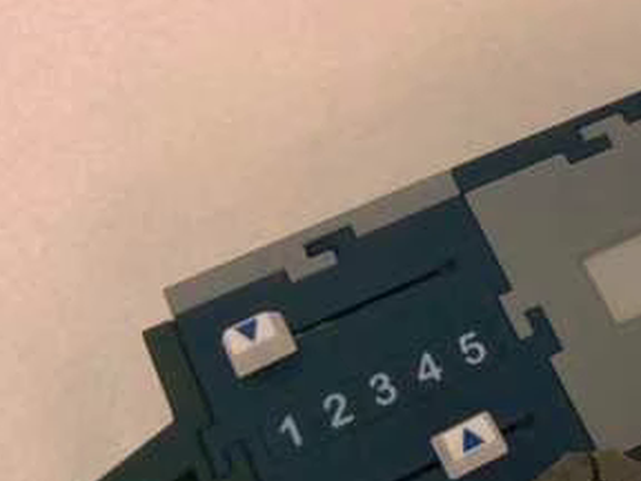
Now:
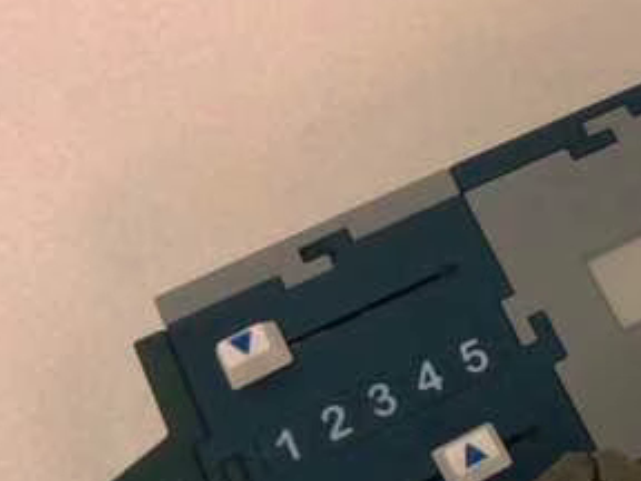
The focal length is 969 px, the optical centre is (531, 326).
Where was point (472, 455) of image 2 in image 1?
[470, 440]
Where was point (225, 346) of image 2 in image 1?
[231, 333]
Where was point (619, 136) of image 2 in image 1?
[614, 142]
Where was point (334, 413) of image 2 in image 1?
[336, 401]
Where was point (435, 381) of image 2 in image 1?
[434, 372]
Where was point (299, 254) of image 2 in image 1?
[304, 250]
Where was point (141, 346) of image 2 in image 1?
[149, 334]
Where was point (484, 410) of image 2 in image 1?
[481, 401]
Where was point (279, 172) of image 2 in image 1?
[282, 180]
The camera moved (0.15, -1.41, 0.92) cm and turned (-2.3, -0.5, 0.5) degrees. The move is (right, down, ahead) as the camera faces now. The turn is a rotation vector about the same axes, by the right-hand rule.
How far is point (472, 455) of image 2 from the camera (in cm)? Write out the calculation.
Same point in image 1: (470, 440)
Lens distortion: small
With the camera's turn undone = (470, 440) rotated by (2.3, 0.5, -0.5) degrees = (480, 401)
Shift in y = 401 − 455 = -54 px
Pixels from centre = 401 − 326 = 75 px
Depth = (focal length × move down − pixels from centre × move ahead) / shift = (969 × (-1.41) − 75 × 0.92) / (-54) = (-1366.29 − 69) / (-54) = -1435.29 / (-54) = 26.6 cm
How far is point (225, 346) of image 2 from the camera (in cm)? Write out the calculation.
Same point in image 1: (231, 333)
Lens distortion: small
With the camera's turn undone = (231, 333) rotated by (2.3, 0.5, -0.5) degrees = (240, 297)
Shift in y = 297 − 346 = -49 px
Pixels from centre = 297 − 326 = -29 px
Depth = (focal length × move down − pixels from centre × move ahead) / shift = (969 × (-1.41) − (-29) × 0.92) / (-49) = (-1366.29 − (-26.68)) / (-49) = -1339.61 / (-49) = 27.3 cm
